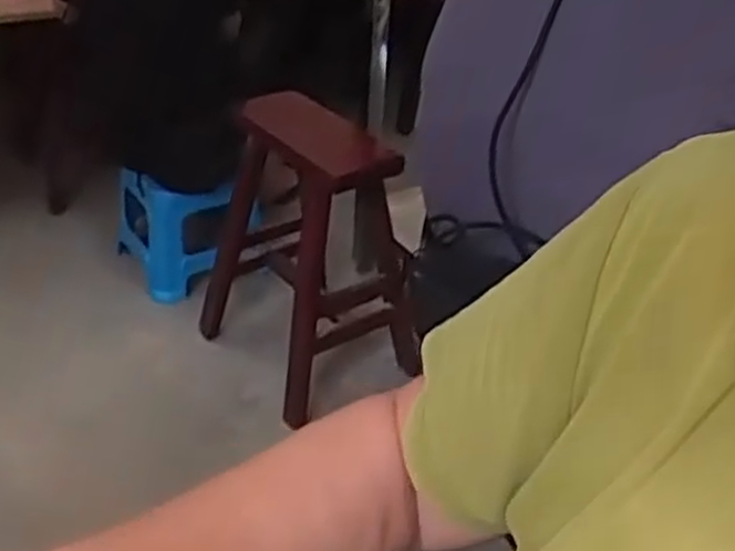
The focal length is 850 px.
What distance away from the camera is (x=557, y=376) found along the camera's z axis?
11.48 inches

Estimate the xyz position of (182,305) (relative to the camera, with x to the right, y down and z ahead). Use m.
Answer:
(-0.435, 0.071, 1.997)

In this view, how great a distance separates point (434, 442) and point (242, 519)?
91 millimetres

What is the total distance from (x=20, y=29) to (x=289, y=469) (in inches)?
79.93

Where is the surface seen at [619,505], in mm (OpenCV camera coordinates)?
(76, 69, 258)

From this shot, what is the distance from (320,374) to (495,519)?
141.2cm

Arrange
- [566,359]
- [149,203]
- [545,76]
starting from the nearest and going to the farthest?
1. [566,359]
2. [545,76]
3. [149,203]

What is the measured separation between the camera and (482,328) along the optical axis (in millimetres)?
367

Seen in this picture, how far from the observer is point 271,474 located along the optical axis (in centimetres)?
39.0

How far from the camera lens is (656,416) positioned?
0.251m

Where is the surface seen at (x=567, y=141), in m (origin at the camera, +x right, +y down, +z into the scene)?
(0.191, -0.129, 0.819)

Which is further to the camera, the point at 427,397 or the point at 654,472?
the point at 427,397

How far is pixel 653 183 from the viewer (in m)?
0.278

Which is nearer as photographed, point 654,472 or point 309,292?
point 654,472

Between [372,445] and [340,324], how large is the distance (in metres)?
1.311

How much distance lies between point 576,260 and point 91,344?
173.5 cm

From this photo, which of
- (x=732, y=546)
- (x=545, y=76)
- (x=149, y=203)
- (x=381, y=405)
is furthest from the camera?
(x=149, y=203)

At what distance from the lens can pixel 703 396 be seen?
0.240 m

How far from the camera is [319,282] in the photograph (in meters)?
1.687

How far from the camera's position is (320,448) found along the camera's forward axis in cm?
40.8

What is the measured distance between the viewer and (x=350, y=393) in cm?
183.9

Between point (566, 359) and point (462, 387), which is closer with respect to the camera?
point (566, 359)

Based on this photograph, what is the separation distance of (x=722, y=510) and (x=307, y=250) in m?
1.410
